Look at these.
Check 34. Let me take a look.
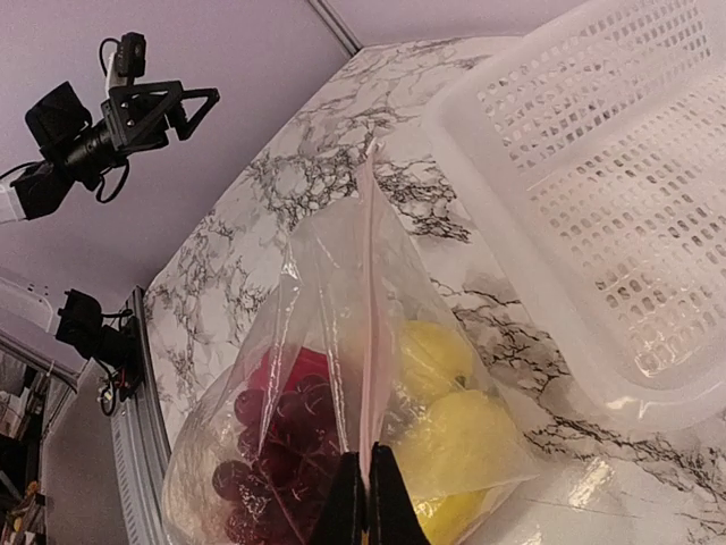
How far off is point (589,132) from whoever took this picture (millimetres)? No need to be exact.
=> 272 mm
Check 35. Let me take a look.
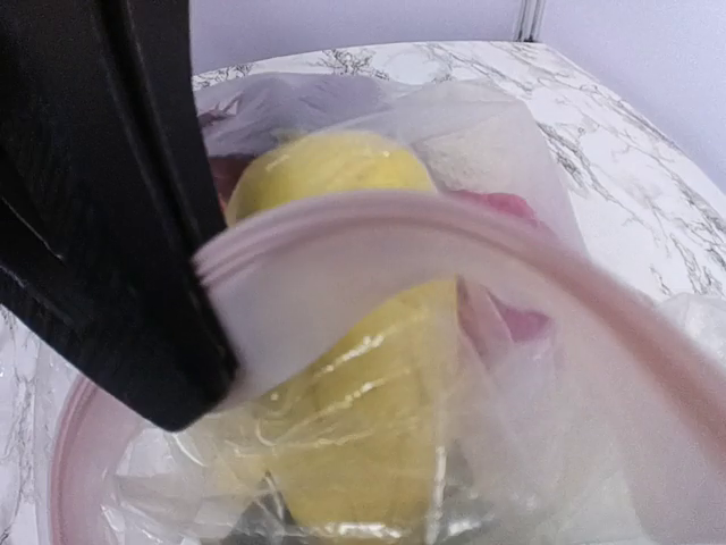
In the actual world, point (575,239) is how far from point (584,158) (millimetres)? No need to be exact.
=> 117 mm
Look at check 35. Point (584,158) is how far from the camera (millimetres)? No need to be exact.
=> 312 mm
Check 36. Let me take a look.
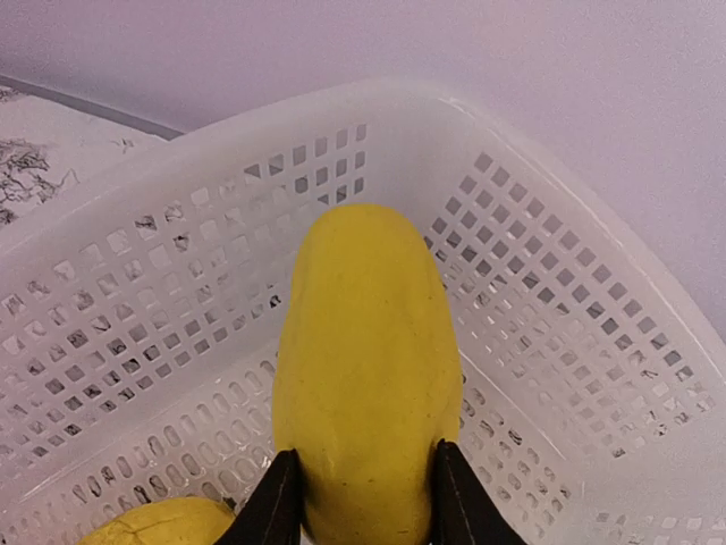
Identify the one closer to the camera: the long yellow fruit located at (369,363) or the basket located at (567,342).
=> The long yellow fruit
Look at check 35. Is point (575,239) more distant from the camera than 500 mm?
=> No
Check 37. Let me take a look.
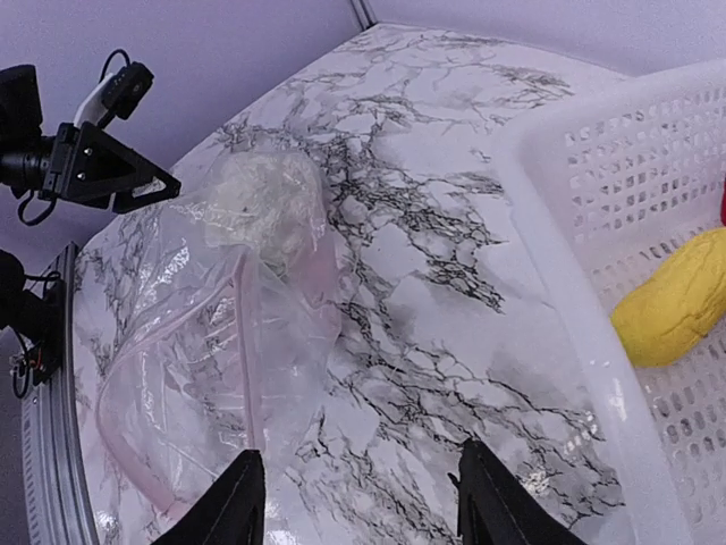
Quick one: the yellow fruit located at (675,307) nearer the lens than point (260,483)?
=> No
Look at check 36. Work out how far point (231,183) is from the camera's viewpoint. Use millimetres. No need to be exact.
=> 128 mm
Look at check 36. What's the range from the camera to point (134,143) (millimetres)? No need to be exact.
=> 253 mm
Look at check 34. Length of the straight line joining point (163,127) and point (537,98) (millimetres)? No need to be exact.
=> 414 mm
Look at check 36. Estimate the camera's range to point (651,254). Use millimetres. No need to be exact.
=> 134 mm
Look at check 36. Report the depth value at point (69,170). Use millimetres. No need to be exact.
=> 228 mm
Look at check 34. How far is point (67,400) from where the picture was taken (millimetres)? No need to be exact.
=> 748 mm
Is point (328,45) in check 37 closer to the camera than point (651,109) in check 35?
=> No
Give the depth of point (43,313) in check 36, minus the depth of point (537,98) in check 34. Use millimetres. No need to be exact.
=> -163 mm
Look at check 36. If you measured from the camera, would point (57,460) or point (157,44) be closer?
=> Point (57,460)
